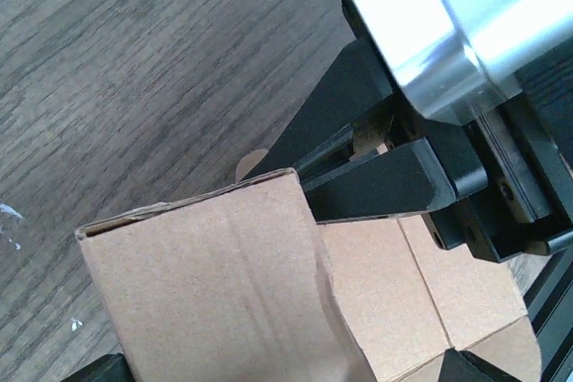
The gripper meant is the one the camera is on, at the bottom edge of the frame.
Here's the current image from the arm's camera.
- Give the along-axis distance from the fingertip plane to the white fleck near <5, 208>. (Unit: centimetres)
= 10.3
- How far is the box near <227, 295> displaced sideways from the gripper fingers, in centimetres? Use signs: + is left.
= 1.5
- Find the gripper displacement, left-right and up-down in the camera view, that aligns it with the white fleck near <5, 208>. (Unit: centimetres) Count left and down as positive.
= (13.7, -0.4)
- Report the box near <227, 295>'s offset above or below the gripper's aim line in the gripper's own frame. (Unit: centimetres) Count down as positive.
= -1.7
